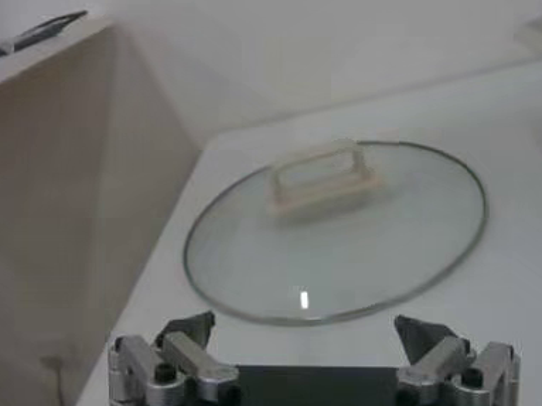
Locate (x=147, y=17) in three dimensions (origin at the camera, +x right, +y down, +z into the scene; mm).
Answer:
(-169, -255, 648)

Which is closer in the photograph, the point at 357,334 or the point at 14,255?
the point at 357,334

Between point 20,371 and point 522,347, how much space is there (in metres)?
1.118

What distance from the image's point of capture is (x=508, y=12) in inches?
23.62

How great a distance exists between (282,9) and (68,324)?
2.487ft

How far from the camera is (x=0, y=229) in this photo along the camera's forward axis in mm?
863

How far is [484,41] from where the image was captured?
0.621 meters

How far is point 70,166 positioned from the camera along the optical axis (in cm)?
78.0

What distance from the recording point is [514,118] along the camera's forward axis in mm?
502

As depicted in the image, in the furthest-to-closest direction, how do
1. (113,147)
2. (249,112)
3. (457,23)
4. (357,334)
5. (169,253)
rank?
(113,147) → (249,112) → (457,23) → (169,253) → (357,334)

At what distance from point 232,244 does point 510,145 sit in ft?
0.964

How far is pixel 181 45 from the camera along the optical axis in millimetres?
664

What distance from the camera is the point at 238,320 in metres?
0.346

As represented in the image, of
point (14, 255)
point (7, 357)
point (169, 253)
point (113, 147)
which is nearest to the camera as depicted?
point (169, 253)

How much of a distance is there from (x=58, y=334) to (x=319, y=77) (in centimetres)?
76.5

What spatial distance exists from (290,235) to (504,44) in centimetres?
43.3

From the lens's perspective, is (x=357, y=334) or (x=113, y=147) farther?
(x=113, y=147)

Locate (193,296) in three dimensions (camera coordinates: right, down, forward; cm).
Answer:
(-6.4, 7.7, 38.7)

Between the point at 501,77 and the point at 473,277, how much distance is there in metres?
0.389

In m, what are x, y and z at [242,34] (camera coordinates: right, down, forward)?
(-0.039, -0.233, 0.648)

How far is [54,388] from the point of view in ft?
3.579

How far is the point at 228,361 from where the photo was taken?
31.5 cm

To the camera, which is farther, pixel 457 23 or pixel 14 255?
pixel 14 255
